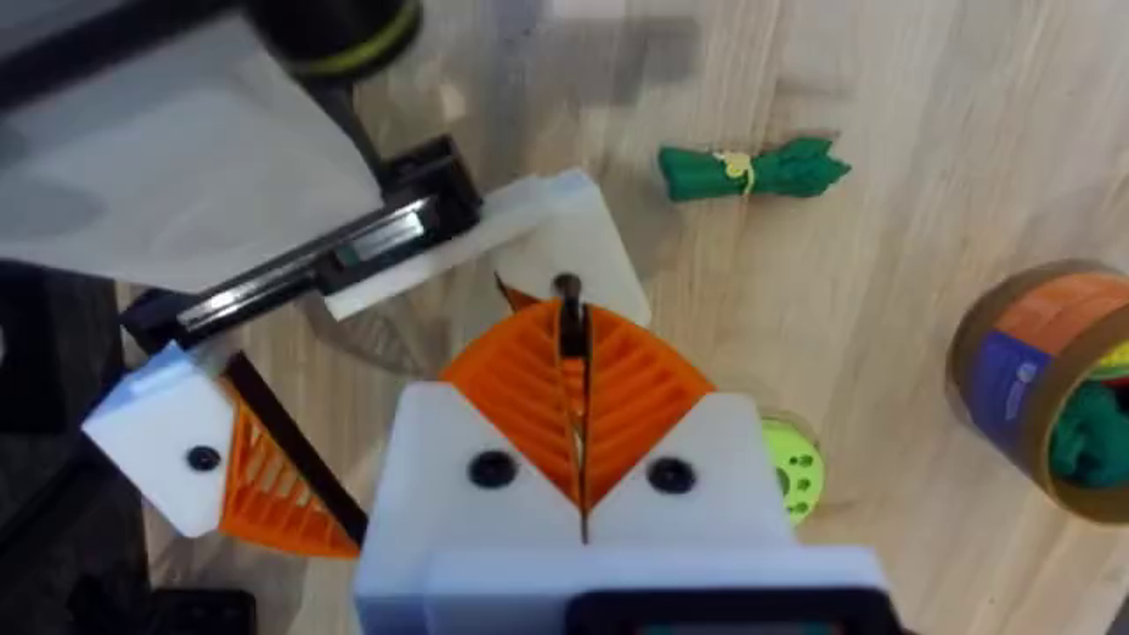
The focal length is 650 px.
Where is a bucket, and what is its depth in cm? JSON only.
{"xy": [1043, 381], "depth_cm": 35.1}
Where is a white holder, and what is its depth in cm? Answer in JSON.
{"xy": [528, 230], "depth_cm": 19.0}
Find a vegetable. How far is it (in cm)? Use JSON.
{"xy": [750, 171], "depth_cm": 35.5}
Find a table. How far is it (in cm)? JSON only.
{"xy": [847, 71], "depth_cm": 36.1}
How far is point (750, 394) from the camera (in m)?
0.434
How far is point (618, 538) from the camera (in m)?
0.111
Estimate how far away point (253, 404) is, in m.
0.214
